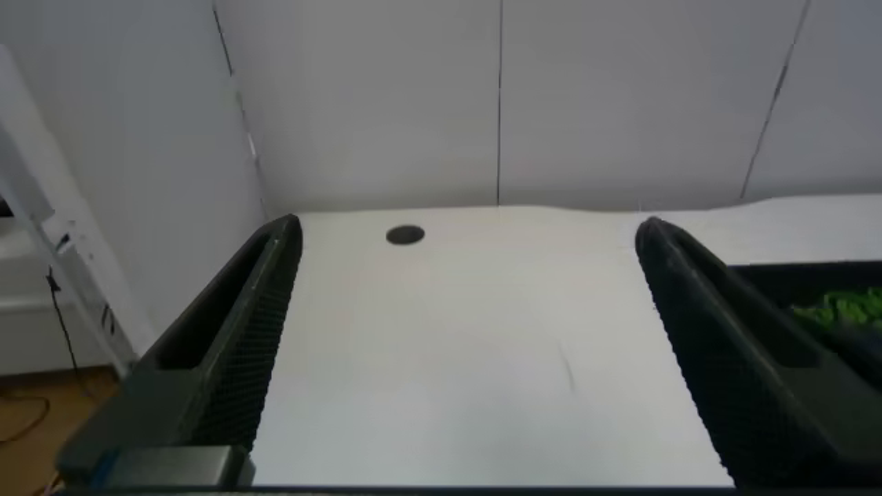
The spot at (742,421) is 274 mm above the table.
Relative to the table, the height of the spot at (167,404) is 291 mm.
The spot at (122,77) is 280 mm above the table.
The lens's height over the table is 345 mm.
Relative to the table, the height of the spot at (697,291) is 286 mm.
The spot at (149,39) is 302 mm above the table.
